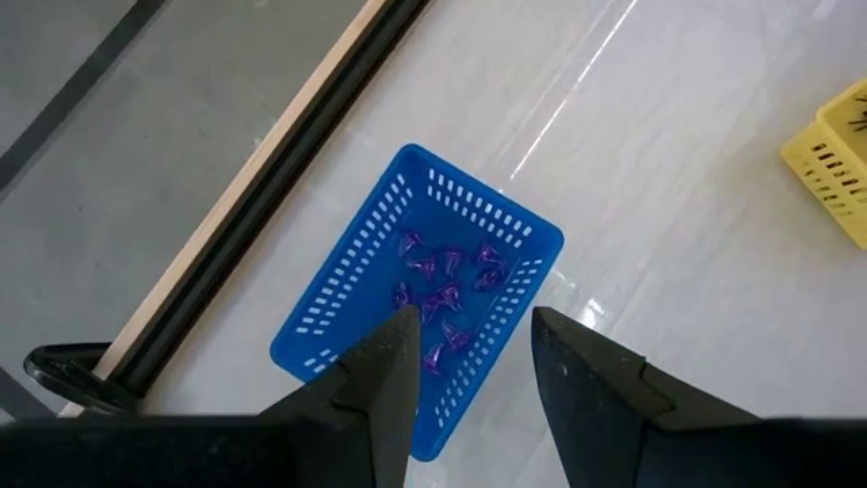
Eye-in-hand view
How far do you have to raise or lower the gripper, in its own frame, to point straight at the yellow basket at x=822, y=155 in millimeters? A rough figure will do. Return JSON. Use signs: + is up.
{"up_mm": 17}
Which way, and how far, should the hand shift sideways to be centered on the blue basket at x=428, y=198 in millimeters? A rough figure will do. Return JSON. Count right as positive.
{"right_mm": -17}
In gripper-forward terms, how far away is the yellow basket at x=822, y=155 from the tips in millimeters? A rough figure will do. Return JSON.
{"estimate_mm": 184}
